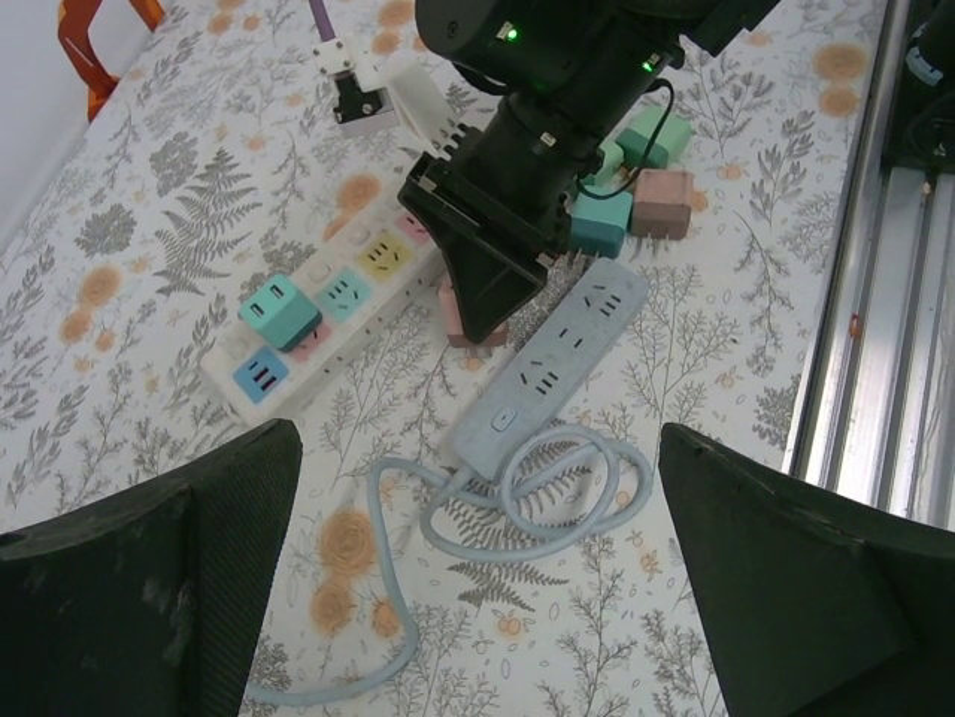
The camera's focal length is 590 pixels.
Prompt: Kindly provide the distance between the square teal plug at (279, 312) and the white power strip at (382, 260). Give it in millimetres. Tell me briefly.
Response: Roughly 91 millimeters in a straight line.

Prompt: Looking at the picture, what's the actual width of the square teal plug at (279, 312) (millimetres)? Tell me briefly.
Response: Just about 46 millimeters.

